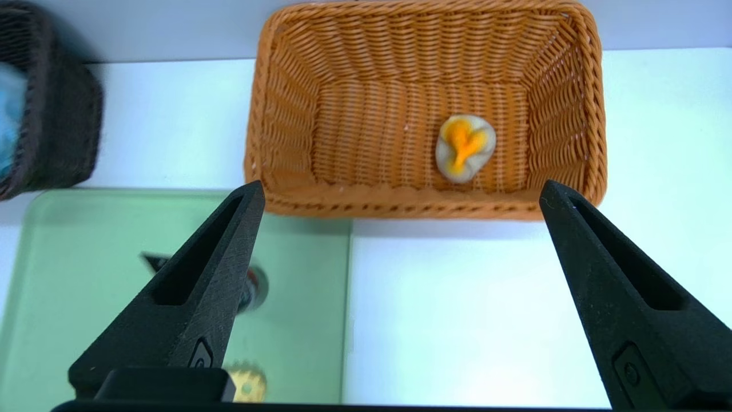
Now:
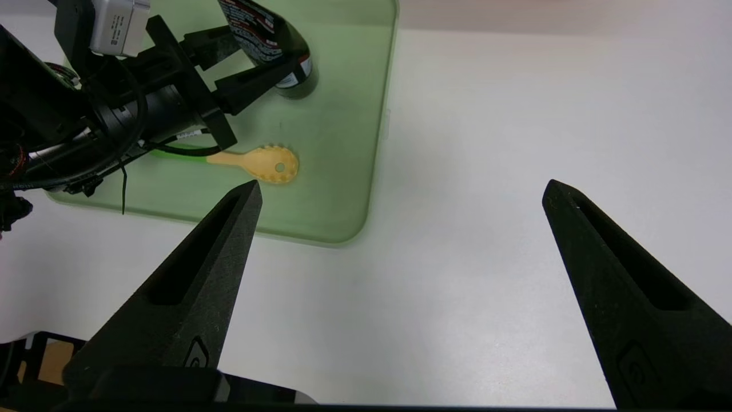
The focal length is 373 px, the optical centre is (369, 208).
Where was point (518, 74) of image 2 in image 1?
[470, 274]
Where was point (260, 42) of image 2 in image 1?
hidden
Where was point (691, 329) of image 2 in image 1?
on the gripper
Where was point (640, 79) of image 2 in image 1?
hidden
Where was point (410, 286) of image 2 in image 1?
out of view
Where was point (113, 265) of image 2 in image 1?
out of view
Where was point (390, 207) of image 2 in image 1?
out of view
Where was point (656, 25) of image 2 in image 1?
hidden
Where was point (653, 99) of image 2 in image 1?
hidden
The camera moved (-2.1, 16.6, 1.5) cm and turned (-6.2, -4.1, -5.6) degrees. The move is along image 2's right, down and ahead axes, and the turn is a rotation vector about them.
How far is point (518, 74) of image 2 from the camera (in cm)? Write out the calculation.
In image 1: (470, 274)
Lens distortion: small
Without the rotation = (470, 274) rotated by (6.2, 4.1, 5.6) degrees = (492, 245)
Parallax in y = 245 − 74 = 171 px
Pixels from centre = 245 − 208 = 37 px
Depth = (focal length × move down − pixels from centre × move ahead) ÷ parallax = (373 × 16.6 − 37 × 1.5) ÷ 171 = (6191.8 − 55.5) ÷ 171 = 6136.3 ÷ 171 = 35.9 cm
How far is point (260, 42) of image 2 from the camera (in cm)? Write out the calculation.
In image 1: hidden, so can't triangulate
Depth ≈ 30.2 cm
